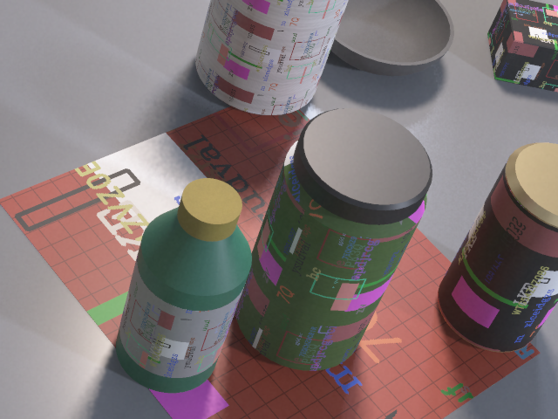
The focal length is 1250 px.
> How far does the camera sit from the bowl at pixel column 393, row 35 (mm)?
935
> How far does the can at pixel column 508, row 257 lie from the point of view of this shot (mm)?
698
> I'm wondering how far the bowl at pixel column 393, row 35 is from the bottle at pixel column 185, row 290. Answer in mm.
384
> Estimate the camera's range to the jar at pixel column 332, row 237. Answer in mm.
625
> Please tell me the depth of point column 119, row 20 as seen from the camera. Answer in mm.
876
